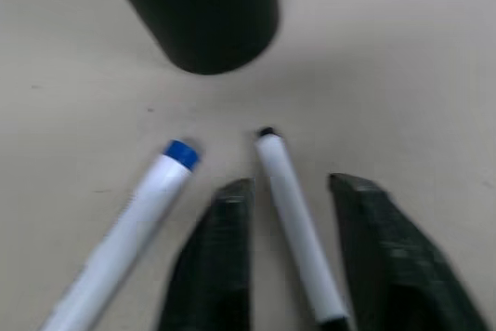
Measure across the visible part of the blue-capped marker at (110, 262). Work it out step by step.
True size ≈ 1.5 cm
Opposite edges: (92, 250), (127, 274)
Apparent size = sqrt((127 - 92)^2 + (274 - 250)^2) = 42 px
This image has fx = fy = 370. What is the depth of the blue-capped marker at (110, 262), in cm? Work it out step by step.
Distance = focal length * true size / apparent size = 370 * 1.5 / 42 = 13.2 cm
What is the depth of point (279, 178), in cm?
12.7
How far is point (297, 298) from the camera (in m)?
0.114
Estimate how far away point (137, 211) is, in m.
0.130
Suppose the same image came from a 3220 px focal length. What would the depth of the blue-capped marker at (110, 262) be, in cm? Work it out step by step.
Distance = focal length * true size / apparent size = 3220 * 1.5 / 42 = 115.0 cm
